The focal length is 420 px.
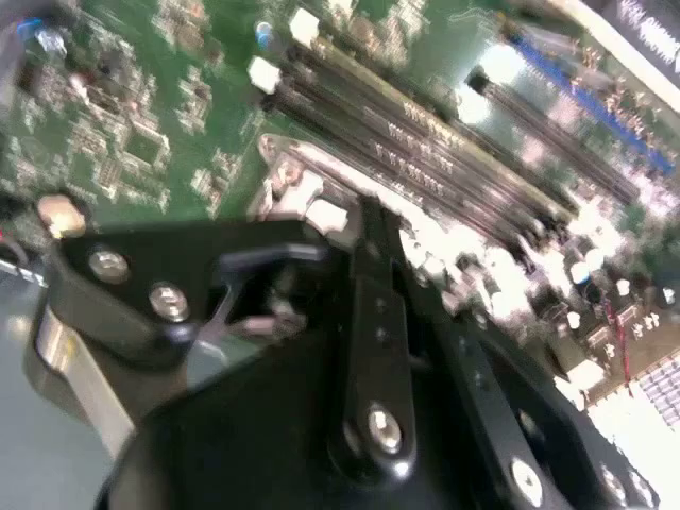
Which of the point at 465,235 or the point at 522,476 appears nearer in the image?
the point at 522,476

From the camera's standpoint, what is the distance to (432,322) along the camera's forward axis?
9.7 cm

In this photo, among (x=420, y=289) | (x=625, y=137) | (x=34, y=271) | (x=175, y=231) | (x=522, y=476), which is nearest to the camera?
(x=522, y=476)

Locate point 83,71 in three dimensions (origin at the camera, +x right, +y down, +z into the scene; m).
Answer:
(-0.095, -0.067, 0.155)

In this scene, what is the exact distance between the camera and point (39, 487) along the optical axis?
0.29 m

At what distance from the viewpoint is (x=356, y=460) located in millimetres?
59

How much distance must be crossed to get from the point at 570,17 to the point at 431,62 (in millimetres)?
71

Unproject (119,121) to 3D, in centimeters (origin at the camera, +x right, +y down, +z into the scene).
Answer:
(-9.1, -5.4, 17.3)

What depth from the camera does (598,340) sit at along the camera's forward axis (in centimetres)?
22.4

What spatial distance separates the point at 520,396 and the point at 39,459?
0.34 m

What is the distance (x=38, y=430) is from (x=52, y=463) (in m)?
0.03

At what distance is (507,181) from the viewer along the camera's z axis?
7.35 inches

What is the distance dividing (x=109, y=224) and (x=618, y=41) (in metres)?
0.21

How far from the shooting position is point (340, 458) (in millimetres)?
61

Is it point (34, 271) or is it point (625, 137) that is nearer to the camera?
point (625, 137)

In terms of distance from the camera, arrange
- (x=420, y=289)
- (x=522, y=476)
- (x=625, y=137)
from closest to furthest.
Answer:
(x=522, y=476)
(x=420, y=289)
(x=625, y=137)

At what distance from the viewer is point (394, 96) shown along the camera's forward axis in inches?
6.51

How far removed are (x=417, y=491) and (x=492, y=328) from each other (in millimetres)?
61

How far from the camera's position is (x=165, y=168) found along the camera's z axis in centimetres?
18.5

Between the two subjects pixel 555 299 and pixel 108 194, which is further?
pixel 555 299

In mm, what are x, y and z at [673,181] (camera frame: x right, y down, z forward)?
(152, -33, 189)

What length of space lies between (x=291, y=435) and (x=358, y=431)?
0.034ft

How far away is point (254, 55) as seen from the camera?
160 mm
